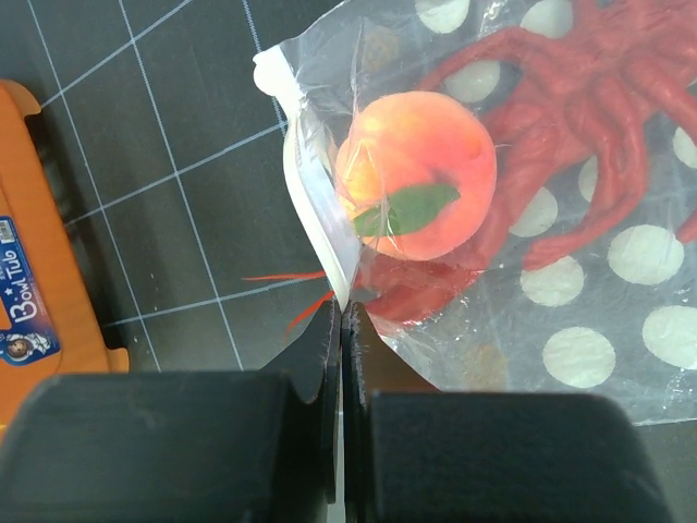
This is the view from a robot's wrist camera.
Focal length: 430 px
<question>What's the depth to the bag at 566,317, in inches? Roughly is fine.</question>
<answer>It's roughly 9 in from the lens.</answer>
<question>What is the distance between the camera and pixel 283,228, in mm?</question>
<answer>312 mm or so.</answer>
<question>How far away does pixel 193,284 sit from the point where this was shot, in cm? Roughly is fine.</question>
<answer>36 cm from the camera.</answer>
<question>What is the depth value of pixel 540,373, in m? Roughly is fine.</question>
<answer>Roughly 0.25 m.</answer>
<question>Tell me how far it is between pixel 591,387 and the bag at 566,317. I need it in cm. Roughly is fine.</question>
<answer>Somewhere around 4 cm.</answer>
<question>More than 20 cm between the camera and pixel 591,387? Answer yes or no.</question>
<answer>Yes.</answer>
